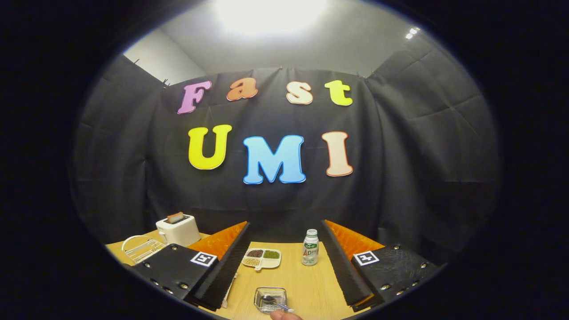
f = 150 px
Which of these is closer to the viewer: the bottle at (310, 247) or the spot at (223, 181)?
the bottle at (310, 247)
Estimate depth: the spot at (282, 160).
78.4 centimeters
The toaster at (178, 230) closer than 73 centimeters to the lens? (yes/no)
yes
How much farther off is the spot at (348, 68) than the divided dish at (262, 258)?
63.8 centimeters
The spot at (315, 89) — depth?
84.2 centimeters
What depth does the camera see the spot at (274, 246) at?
62.8 centimeters
